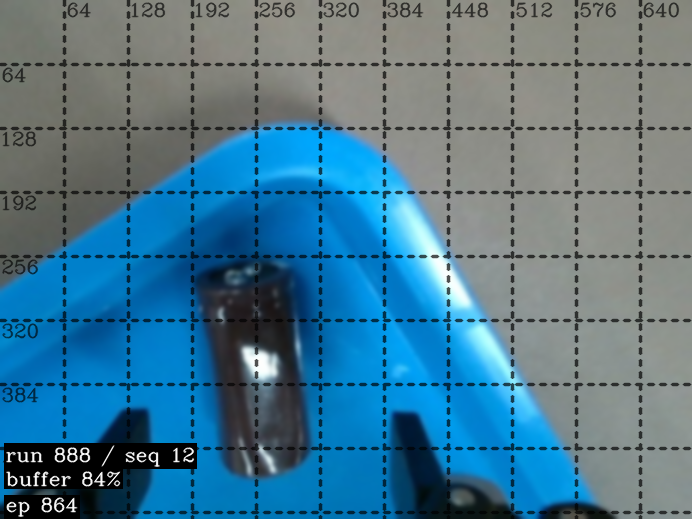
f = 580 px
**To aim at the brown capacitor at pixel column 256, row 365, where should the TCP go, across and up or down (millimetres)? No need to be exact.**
left: 4 millimeters, then up: 25 millimeters

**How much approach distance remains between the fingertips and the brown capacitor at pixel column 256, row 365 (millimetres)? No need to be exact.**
roughly 5 millimeters

